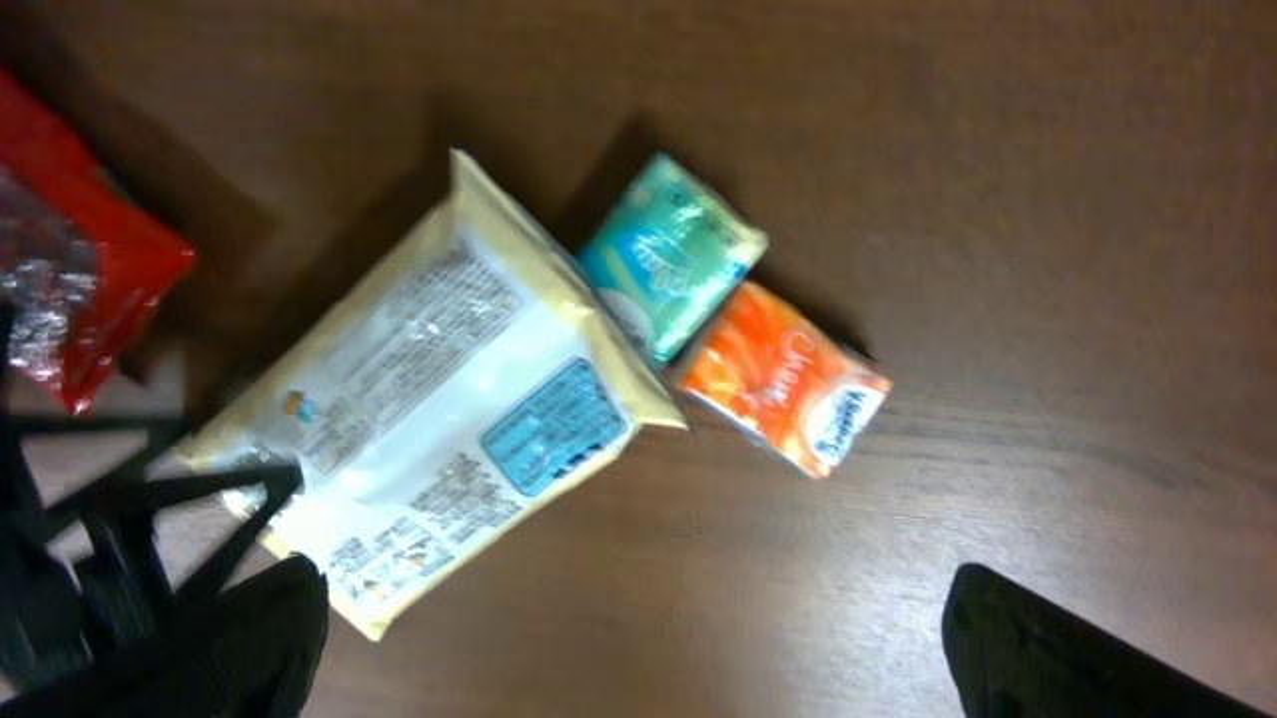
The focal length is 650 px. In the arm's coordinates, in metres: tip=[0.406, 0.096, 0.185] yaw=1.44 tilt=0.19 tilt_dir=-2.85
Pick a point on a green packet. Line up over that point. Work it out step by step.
Green packet: at (671, 252)
Where the gripper would land: (667, 338)
Offset right in the image ≈ 0.001 m
Offset up in the image ≈ 0.033 m
Image right, in the arm's axes = (cos(yaw), sin(yaw)) = (cos(1.44), sin(1.44)) = (0.130, 0.991)
Image up, in the arm's axes = (-sin(yaw), cos(yaw)) = (-0.991, 0.130)
Move = offset right * image right + offset up * image up = 0.001 * (0.130, 0.991) + 0.033 * (-0.991, 0.130) = (-0.033, 0.005) m
New position = tip + move = (0.406, 0.096) + (-0.033, 0.005) = (0.373, 0.101) m
Length of the move = sqrt((-0.033)^2 + 0.005^2) = 0.033 m
Lined up before moving (within 0.02 m)? 0.033 >= 0.02, so no
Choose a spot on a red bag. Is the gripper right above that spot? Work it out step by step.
Red bag: at (94, 260)
Where the gripper would land: (667, 338)
Offset right in the image ≈ -0.238 m
Offset up in the image ≈ 0.027 m
Image right, in the arm's axes = (cos(yaw), sin(yaw)) = (cos(1.44), sin(1.44)) = (0.130, 0.991)
Image up, in the arm's axes = (-sin(yaw), cos(yaw)) = (-0.991, 0.130)
Move = offset right * image right + offset up * image up = -0.238 * (0.130, 0.991) + 0.027 * (-0.991, 0.130) = (-0.058, -0.232) m
New position = tip + move = (0.406, 0.096) + (-0.058, -0.232) = (0.348, -0.136) m
Length of the move = sqrt((-0.058)^2 + (-0.232)^2) = 0.239 m
Lined up (within 0.02 m)? 0.239 >= 0.02, so no
